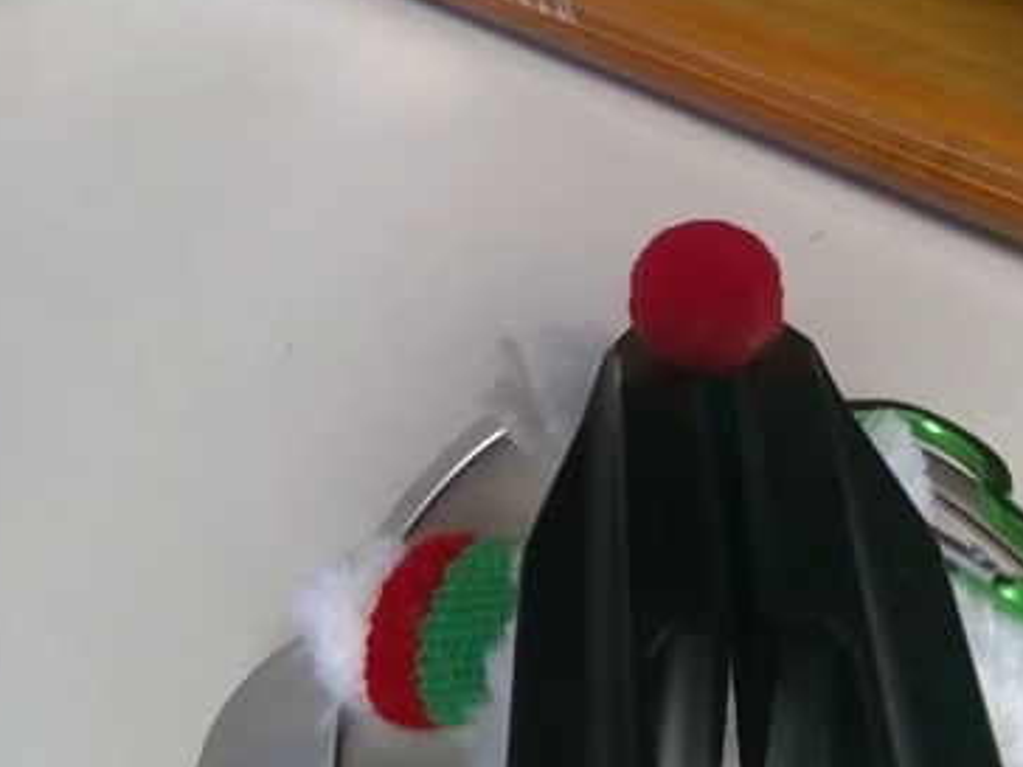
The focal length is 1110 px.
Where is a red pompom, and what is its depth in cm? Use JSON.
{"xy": [706, 290], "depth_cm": 9.3}
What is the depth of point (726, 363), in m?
0.09
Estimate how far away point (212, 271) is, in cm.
31.1
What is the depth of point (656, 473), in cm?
8.1
